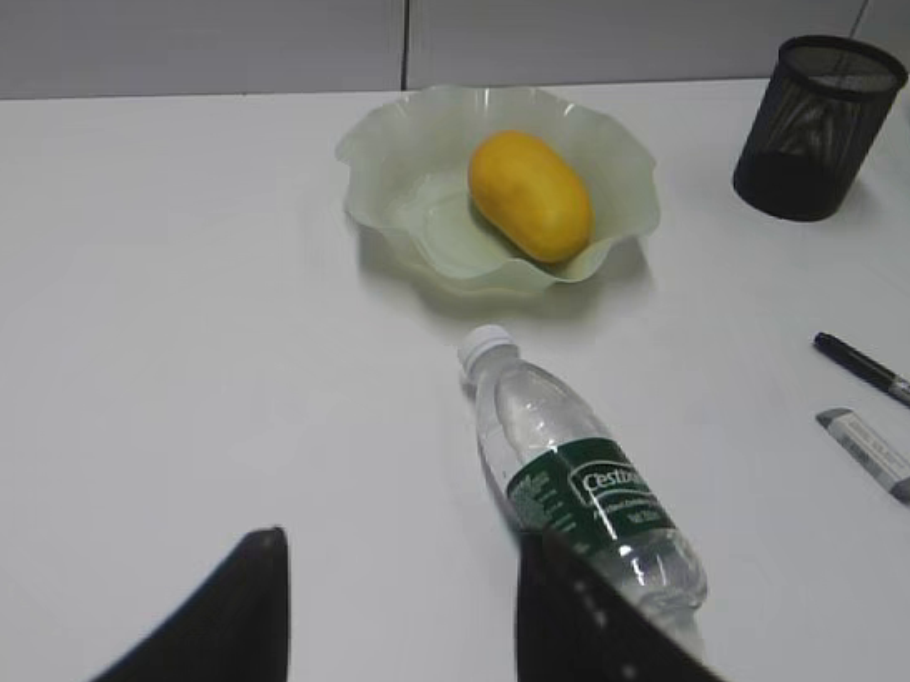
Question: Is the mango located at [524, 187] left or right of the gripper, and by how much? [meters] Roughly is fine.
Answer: 0.09m right

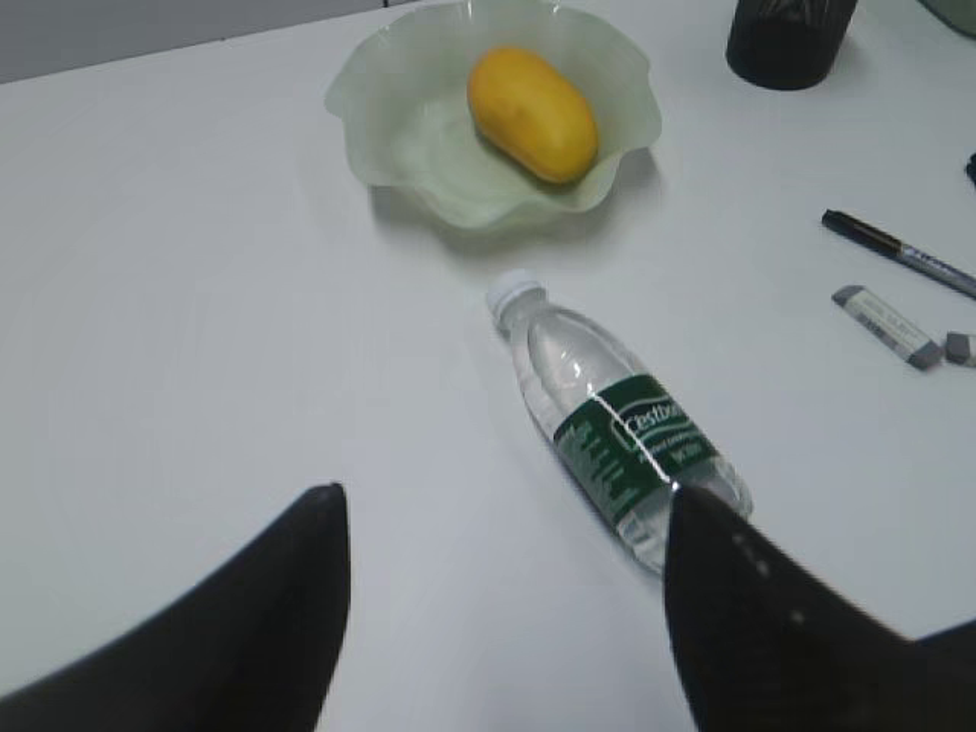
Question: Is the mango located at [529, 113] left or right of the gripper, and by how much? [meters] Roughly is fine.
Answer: 0.02m right

